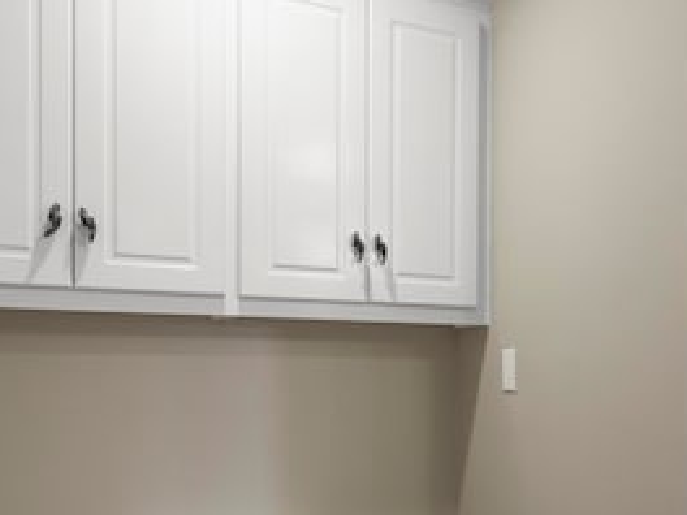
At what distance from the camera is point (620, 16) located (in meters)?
1.75

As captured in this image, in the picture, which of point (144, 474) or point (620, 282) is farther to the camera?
point (144, 474)

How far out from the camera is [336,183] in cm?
212

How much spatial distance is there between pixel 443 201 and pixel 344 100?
37 centimetres

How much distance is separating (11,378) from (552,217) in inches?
55.1

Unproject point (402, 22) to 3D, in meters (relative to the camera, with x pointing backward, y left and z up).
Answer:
(-2.21, -0.17, 0.63)

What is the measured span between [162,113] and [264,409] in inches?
32.5

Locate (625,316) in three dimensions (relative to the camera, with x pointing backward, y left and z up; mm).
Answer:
(-1652, -616, -125)

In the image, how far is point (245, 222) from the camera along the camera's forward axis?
2045 mm

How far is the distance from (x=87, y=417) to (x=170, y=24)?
997 millimetres

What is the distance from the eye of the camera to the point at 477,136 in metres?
2.27

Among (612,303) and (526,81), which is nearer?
(612,303)

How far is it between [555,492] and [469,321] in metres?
0.56

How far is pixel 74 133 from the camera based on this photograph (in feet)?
6.41

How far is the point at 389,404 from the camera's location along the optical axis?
238 centimetres

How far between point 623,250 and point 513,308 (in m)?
0.47

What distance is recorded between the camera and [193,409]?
221cm

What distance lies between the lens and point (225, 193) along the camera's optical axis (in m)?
2.04

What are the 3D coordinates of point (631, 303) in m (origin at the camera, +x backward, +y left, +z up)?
(-1.64, -0.62, -0.10)

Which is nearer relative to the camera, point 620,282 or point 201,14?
point 620,282

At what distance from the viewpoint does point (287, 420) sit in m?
2.28
